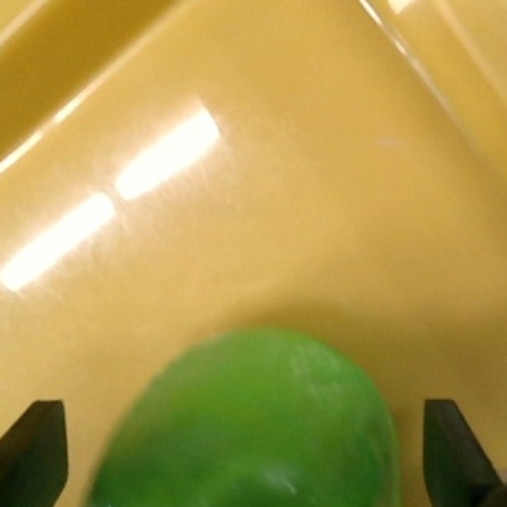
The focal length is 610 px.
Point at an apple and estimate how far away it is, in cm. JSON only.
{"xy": [246, 466], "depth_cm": 12.5}
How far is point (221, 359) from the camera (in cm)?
14.6
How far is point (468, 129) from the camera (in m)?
0.157
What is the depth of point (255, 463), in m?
0.126
